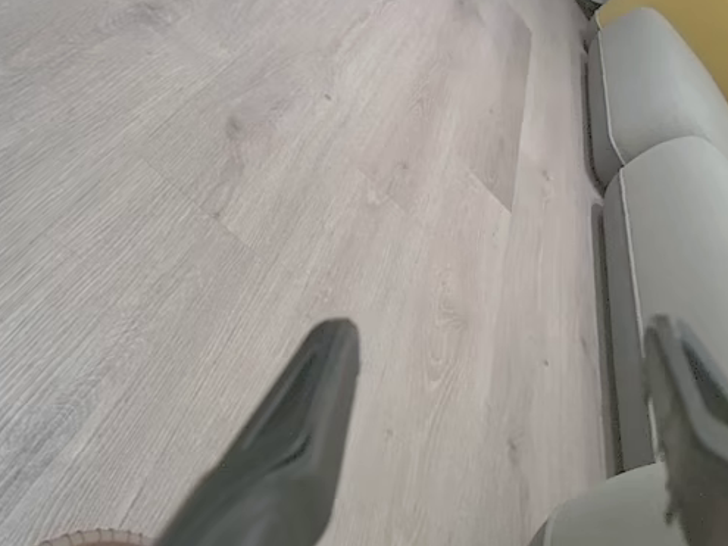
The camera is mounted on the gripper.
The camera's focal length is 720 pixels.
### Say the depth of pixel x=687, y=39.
2.647 meters.

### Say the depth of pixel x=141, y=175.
0.801 meters.

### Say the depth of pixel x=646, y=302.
1.323 meters.

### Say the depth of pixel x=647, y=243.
1.463 meters.

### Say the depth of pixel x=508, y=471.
0.964 meters.

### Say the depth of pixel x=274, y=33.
1.149 meters.

